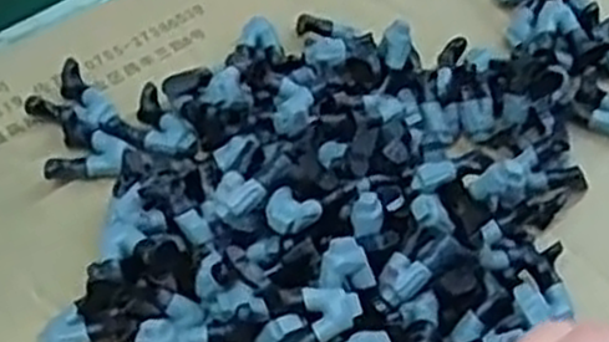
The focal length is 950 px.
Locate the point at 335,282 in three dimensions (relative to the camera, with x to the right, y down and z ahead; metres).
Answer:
(0.013, 0.045, 0.382)

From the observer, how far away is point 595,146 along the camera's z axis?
479 mm

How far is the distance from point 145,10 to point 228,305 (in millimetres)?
207

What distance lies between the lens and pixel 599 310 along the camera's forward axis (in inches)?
17.12

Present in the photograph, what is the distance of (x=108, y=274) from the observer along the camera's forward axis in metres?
0.389

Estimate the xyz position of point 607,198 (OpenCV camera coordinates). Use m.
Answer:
(0.148, 0.014, 0.463)

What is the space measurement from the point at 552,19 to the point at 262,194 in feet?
0.664

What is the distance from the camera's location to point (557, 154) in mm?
462

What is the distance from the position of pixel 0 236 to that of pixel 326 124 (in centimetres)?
15.8

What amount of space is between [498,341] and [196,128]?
7.10 inches

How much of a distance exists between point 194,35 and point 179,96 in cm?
5.8

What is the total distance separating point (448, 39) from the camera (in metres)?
0.519

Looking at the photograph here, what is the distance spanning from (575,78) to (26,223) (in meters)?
0.285

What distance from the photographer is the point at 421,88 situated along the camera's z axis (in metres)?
0.483

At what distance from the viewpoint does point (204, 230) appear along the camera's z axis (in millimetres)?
405

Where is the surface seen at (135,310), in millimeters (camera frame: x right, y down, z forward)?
(-71, 59, 399)

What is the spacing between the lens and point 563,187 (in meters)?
0.456

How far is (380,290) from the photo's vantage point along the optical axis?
391 millimetres

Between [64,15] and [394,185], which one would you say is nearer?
[394,185]
